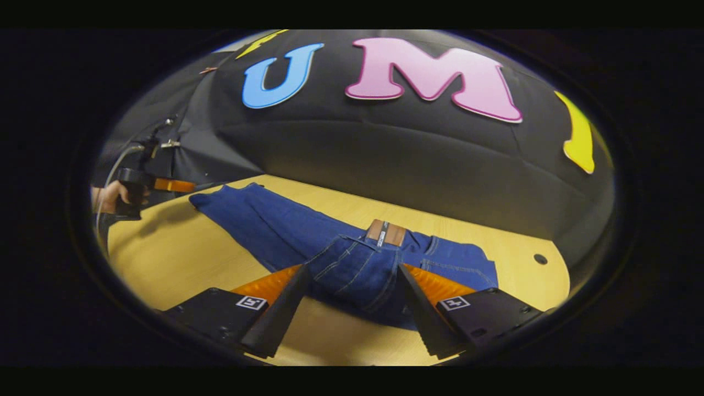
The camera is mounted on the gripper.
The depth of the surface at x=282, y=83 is 369 millimeters.
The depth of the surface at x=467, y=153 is 312 millimeters.
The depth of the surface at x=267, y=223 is 302 millimeters.
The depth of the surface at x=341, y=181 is 507 millimeters.
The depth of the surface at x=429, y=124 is 316 millimeters.
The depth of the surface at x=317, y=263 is 228 millimeters.
